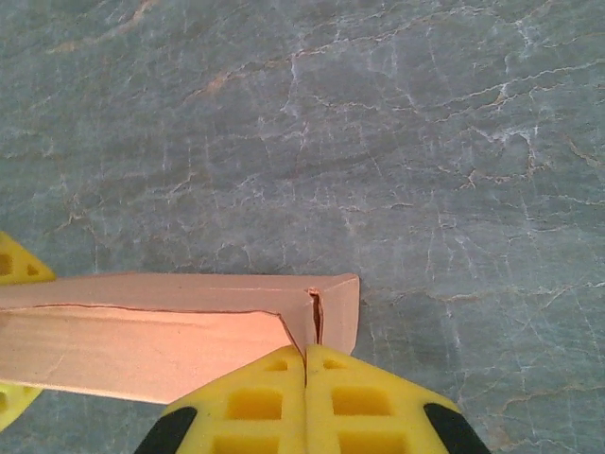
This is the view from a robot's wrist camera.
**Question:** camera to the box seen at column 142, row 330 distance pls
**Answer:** 11.4 centimeters

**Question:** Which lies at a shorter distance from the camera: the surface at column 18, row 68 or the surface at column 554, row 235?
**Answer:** The surface at column 554, row 235

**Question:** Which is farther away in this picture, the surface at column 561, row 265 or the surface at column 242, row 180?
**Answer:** The surface at column 242, row 180

